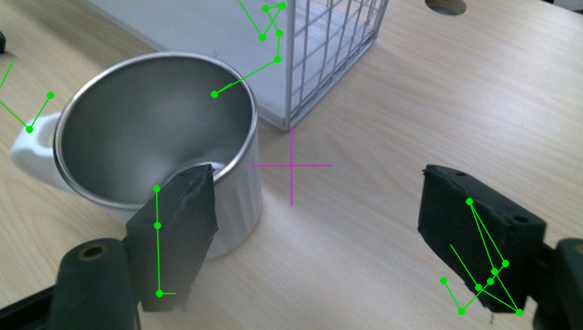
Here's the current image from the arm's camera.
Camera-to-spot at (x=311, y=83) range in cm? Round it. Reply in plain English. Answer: 27 cm from the camera.
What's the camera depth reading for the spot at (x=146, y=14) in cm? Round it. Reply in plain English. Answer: The camera is 31 cm from the spot at (x=146, y=14).
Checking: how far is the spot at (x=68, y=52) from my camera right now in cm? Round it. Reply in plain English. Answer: It's 30 cm away.
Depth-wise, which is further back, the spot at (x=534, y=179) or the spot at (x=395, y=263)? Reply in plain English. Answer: The spot at (x=534, y=179) is further.
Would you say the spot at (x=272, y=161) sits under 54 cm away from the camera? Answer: Yes.
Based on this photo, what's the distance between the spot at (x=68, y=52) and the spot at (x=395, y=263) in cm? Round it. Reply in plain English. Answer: Just about 36 cm.
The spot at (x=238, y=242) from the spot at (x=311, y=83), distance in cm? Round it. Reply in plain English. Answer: Straight line: 15 cm.
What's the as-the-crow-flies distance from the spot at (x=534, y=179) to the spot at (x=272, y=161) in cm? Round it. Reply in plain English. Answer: Roughly 21 cm in a straight line.
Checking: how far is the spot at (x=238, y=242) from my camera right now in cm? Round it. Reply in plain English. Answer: Around 20 cm.
